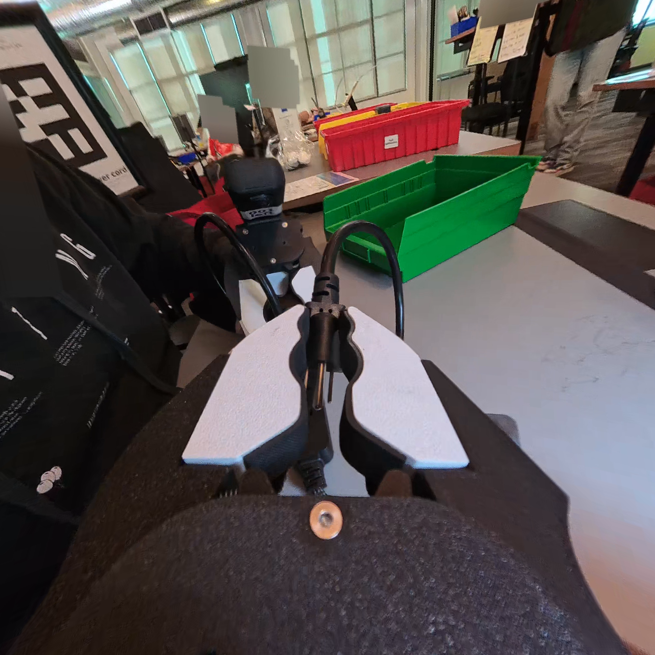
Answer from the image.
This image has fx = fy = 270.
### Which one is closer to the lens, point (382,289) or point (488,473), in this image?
Point (488,473).

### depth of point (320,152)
1.182 metres.

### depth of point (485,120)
2.926 metres.

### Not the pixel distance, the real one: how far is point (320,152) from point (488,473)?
1.370 metres.

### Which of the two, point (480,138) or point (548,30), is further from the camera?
Point (548,30).

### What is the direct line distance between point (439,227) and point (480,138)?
0.689 metres.

